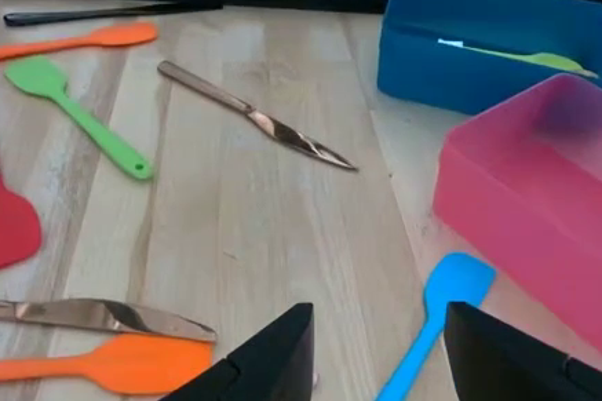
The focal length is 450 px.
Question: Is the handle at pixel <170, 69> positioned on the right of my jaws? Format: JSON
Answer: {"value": false}

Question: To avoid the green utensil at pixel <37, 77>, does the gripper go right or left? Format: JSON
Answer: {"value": "right"}

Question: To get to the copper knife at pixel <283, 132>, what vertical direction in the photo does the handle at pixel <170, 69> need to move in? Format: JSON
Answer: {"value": "down"}

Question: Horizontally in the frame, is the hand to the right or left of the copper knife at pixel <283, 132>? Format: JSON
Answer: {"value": "right"}

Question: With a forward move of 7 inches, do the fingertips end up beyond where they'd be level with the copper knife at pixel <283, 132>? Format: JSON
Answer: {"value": false}

